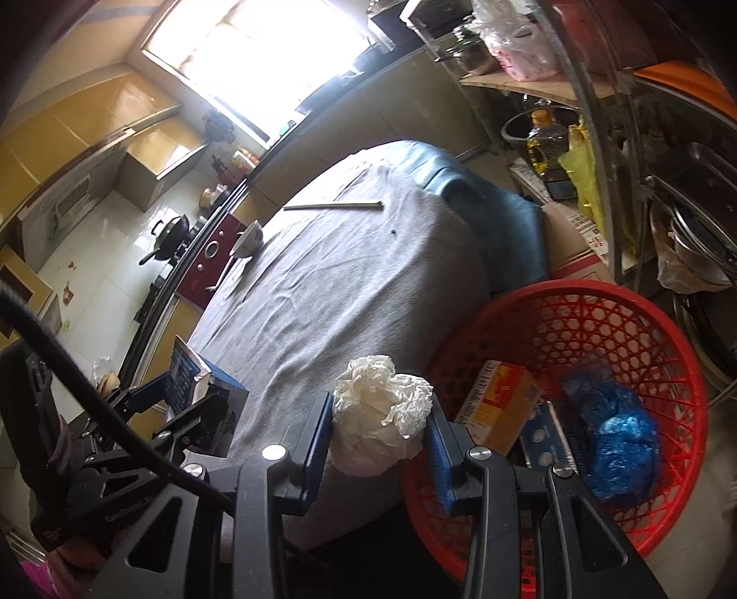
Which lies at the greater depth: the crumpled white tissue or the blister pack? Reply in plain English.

Of the crumpled white tissue and the blister pack, the one with the larger depth is the blister pack.

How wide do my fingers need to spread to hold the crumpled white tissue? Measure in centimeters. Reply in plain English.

The real-world width of the crumpled white tissue is close to 3.6 centimetres.

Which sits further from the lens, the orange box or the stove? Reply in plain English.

Measured from the camera, the farther of the stove and the orange box is the stove.

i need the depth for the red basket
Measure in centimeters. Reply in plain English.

Measured from the camera, the red basket is 18.8 centimetres away.

